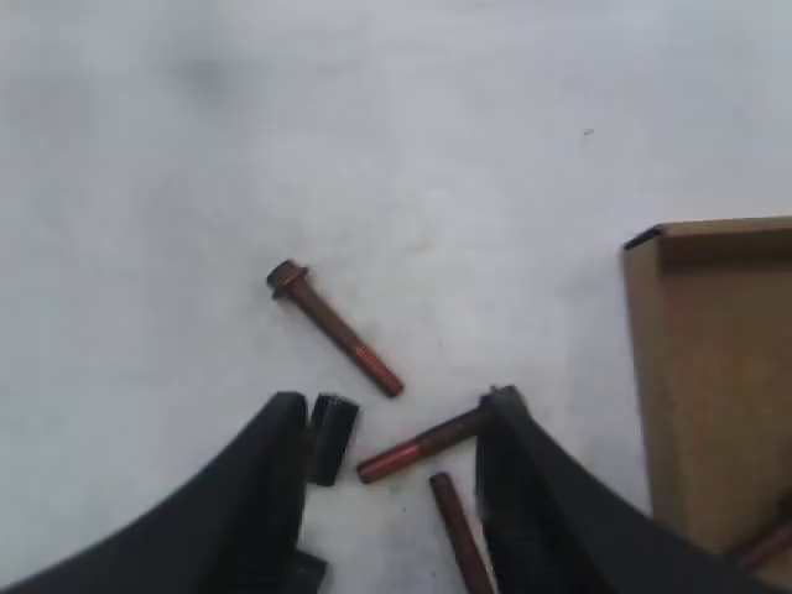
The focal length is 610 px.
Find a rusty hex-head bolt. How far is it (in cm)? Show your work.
Pixel: (287, 281)
Opposite edges: (275, 269), (390, 369)
Span in the image = sqrt((390 - 275)^2 + (369 - 269)^2) = 152 px
Physical span: about 6.5 cm
Distance from the camera = focal length * physical span / span in the image = 610 * 6.5 / 152 = 26.1 cm
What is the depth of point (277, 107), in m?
0.288
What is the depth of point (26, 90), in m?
0.289
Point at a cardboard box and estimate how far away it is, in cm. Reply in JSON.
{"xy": [708, 284], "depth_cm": 26.8}
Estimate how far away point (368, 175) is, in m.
0.281
